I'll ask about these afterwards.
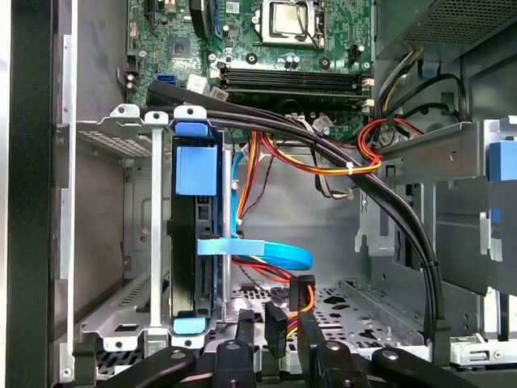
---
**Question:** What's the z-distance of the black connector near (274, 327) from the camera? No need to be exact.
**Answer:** 159 mm

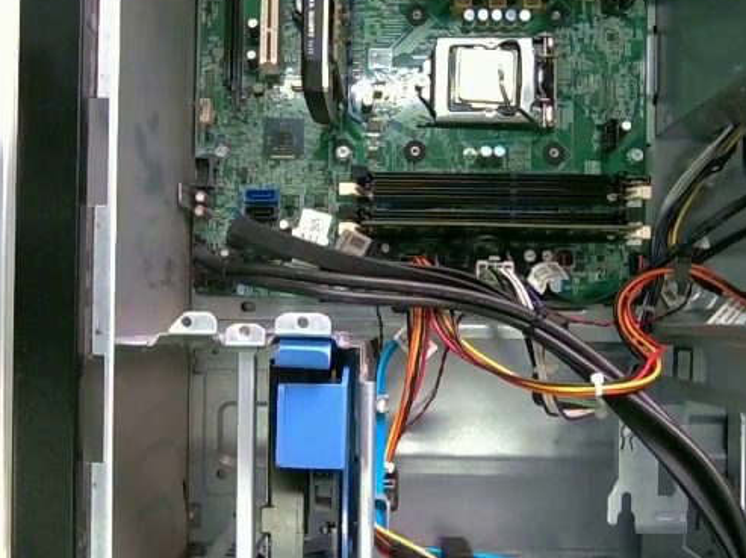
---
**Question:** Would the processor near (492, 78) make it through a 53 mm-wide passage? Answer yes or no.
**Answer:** Yes

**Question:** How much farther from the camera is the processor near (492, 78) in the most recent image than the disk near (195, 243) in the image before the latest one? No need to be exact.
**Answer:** 142 mm

